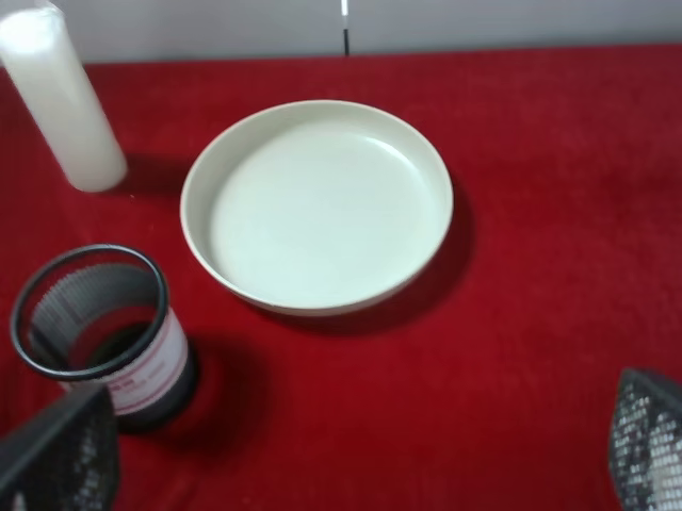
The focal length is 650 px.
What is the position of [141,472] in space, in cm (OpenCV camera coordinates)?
(-12.9, 13.8, 41.8)

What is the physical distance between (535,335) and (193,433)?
24.5 cm

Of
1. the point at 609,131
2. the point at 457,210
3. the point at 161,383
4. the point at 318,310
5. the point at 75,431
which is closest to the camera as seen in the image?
the point at 75,431

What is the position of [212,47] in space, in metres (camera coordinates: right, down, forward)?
(-0.135, -0.215, 0.673)

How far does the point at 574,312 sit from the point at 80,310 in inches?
13.46

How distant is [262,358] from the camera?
45.9 centimetres

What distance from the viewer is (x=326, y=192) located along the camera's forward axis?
1.775ft

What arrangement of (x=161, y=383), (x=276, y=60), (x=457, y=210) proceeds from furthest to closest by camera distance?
(x=276, y=60)
(x=457, y=210)
(x=161, y=383)

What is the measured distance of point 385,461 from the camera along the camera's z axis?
416 mm

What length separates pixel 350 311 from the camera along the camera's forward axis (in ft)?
1.513

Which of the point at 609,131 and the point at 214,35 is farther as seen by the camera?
the point at 214,35

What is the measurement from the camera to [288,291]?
485mm

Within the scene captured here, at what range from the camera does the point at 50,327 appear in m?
0.406

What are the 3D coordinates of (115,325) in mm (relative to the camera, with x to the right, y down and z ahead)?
(-158, 48, 452)

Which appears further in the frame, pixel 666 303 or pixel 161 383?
pixel 666 303

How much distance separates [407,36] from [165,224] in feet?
1.054

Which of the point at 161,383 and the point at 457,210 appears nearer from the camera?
the point at 161,383

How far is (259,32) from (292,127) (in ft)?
0.477

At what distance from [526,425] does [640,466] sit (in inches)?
13.38

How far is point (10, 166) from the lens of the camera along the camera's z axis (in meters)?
0.572

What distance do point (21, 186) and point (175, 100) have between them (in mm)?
156

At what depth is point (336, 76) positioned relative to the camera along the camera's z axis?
63.1 cm

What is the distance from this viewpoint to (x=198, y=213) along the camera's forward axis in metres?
0.517
